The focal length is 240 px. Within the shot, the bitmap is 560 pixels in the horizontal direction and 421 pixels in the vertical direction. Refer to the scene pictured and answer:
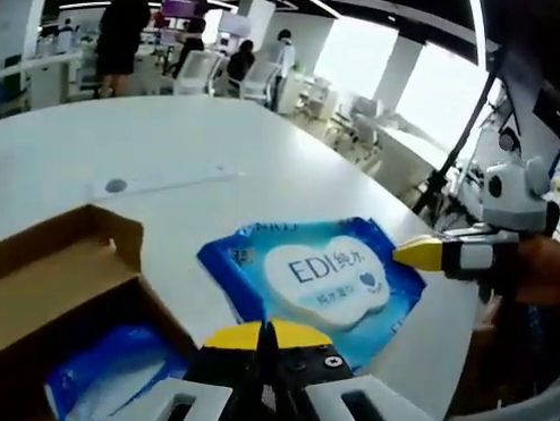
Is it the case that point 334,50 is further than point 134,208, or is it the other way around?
point 334,50

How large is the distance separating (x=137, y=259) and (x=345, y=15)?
636.6cm

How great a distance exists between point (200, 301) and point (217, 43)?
3967 mm

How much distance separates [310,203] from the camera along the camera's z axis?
0.49 meters

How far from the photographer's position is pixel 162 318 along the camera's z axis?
0.14 m

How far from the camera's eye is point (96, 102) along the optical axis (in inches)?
23.16

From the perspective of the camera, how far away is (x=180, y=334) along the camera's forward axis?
0.442 ft

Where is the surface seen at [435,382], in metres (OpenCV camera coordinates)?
(0.237, 0.252, 0.229)

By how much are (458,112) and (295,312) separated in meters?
4.92

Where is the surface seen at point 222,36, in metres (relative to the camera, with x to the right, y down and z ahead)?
(-0.852, -2.710, 2.953)

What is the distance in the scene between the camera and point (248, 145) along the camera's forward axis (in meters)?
0.62

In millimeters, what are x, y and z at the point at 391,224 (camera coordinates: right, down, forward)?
(274, 32, 545)

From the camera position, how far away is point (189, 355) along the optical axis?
0.14 meters

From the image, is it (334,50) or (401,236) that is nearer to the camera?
(401,236)

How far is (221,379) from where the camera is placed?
0.06 meters

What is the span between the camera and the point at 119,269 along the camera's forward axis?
0.521ft

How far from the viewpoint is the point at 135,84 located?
6.621 feet

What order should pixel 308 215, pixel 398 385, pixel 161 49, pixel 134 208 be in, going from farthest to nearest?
pixel 161 49 > pixel 308 215 > pixel 134 208 > pixel 398 385

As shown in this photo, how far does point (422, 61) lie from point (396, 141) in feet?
10.74

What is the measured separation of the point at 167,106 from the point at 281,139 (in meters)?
0.41

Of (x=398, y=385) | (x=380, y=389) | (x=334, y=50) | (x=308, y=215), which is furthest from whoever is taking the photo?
(x=334, y=50)

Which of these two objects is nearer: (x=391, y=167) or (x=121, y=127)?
(x=121, y=127)

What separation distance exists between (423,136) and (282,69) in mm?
2840
